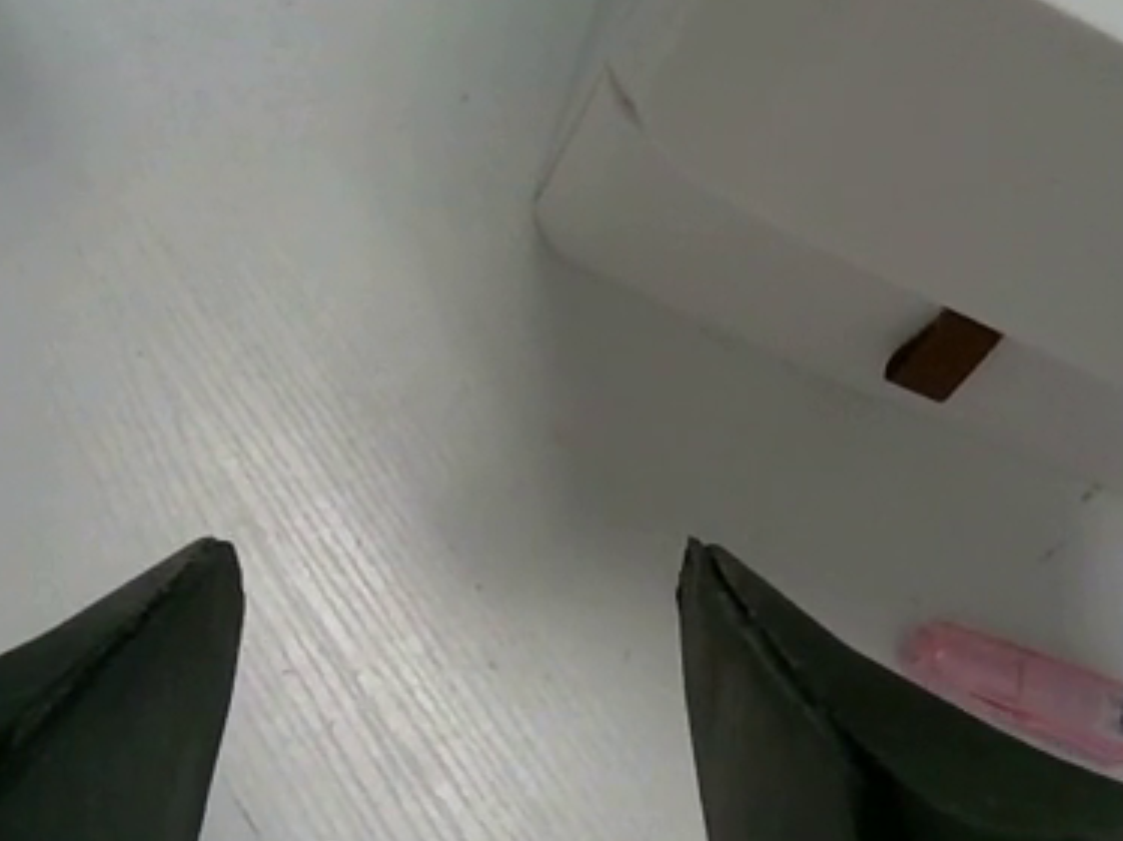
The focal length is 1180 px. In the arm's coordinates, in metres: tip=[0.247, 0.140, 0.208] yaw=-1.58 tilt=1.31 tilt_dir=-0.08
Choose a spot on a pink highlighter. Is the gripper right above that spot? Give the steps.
Pink highlighter: pixel (1052, 701)
Going straight down, the gripper lands at: (297, 772)
Offset right in the picture ≈ 0.239 m
Offset up in the picture ≈ 0.030 m
Picture right, in the arm's axes = (cos(yaw), sin(yaw)) = (cos(-1.58), sin(-1.58)) = (-0.009, -1.000)
Picture up, in the arm's axes = (-sin(yaw), cos(yaw)) = (1.000, -0.009)
Move = offset right × picture right + offset up × picture up = 0.239 × (-0.009, -1.000) + 0.030 × (1.000, -0.009) = (0.028, -0.239) m
Target = tip + move = (0.247, 0.140) + (0.028, -0.239) = (0.275, -0.099) m
Length of the move = √(0.028² + (-0.239)²) = 0.241 m
Lined up (within 0.02 m)? 0.241 ≥ 0.02, so no
